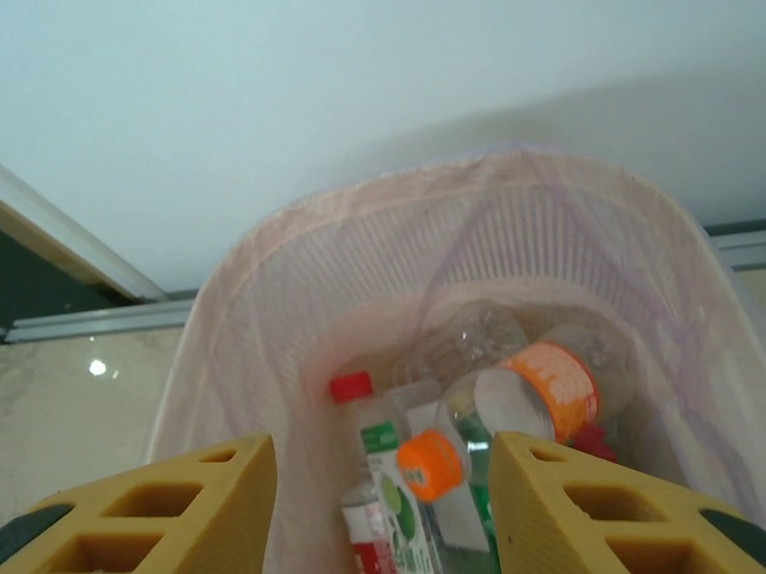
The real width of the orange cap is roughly 1.2 inches.
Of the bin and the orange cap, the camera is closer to the orange cap.
